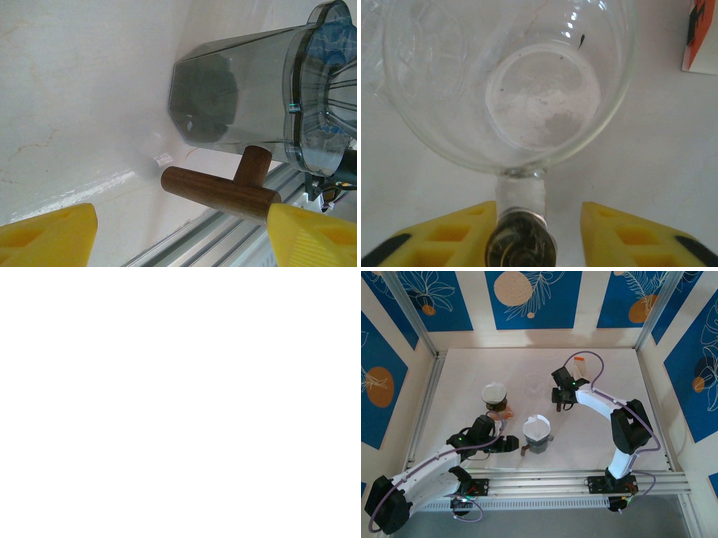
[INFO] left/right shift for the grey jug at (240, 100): right 33 mm
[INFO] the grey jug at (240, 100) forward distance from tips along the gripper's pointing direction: 53 mm
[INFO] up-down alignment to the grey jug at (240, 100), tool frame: up 34 mm
